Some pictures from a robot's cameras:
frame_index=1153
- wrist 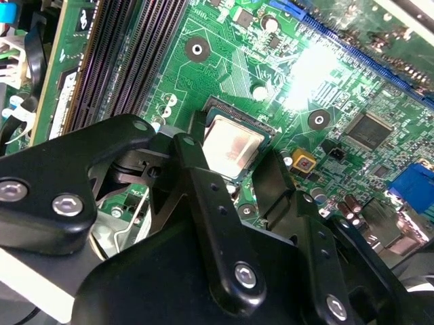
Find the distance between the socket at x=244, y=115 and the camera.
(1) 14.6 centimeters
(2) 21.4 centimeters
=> (1) 14.6 centimeters
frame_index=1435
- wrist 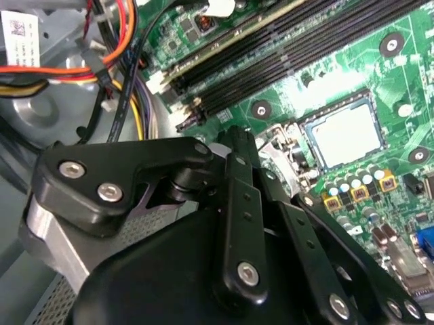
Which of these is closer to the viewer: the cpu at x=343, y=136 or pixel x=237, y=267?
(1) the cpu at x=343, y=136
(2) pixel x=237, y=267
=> (2) pixel x=237, y=267
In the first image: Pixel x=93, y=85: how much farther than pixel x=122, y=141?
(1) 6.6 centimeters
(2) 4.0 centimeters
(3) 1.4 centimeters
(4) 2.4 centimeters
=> (2) 4.0 centimeters
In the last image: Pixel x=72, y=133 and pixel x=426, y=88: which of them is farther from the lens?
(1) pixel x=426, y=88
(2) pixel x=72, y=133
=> (2) pixel x=72, y=133
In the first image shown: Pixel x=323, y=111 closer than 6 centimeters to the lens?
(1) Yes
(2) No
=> (2) No
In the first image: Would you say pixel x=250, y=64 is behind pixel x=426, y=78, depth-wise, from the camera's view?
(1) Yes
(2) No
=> (1) Yes
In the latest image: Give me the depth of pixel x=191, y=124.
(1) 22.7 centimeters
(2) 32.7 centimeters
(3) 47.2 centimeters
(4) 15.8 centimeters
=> (4) 15.8 centimeters
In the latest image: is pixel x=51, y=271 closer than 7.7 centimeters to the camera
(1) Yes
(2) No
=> (2) No
